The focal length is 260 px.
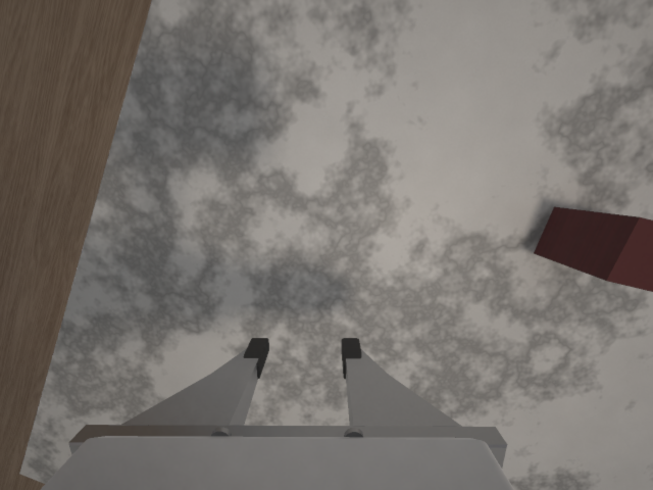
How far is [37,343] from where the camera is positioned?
1.301 metres

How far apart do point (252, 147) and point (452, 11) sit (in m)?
0.125

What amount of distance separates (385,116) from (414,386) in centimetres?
17.9

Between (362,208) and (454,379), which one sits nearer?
(362,208)

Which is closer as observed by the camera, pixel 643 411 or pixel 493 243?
pixel 493 243

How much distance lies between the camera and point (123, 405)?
0.202 meters

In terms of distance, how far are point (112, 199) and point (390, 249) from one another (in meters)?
0.176

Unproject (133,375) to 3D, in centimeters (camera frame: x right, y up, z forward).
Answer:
(-14.3, -9.6, 19.5)

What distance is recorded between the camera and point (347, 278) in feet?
0.559

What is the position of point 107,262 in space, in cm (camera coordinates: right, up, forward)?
(-14.5, -1.2, 17.5)

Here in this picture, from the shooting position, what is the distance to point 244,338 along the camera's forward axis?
0.603 ft

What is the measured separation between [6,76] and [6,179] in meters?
0.402

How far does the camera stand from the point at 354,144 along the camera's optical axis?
5.94 inches

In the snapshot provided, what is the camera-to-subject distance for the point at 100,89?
1.013 meters

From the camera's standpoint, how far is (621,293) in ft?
0.542

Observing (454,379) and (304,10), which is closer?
(304,10)

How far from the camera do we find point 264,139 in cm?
15.2

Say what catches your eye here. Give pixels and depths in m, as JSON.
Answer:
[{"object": "block", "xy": [601, 245], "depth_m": 0.123}]
